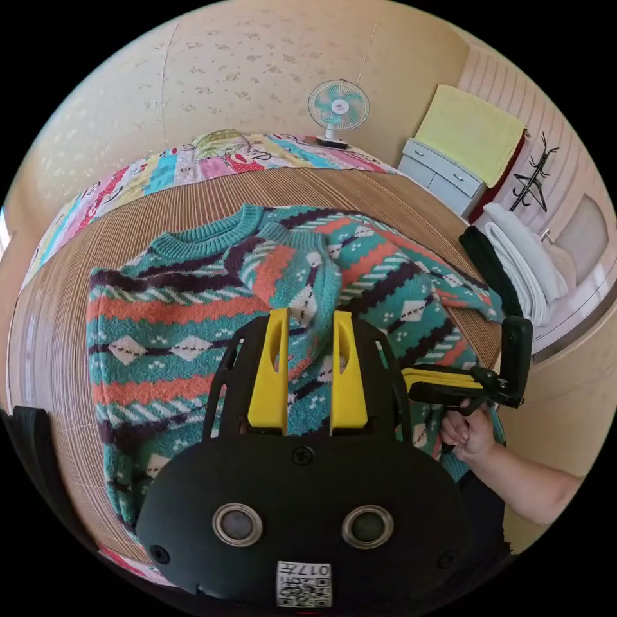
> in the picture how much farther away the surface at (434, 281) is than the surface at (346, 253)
6.3 centimeters
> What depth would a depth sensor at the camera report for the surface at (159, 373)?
18.7 centimeters
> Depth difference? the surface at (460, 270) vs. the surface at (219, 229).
10.6 centimeters
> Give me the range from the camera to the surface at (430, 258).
40.7 centimeters
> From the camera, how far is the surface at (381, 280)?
29.1 centimeters
